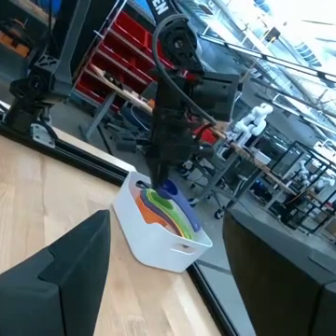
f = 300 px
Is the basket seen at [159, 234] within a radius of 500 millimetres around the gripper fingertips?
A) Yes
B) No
A
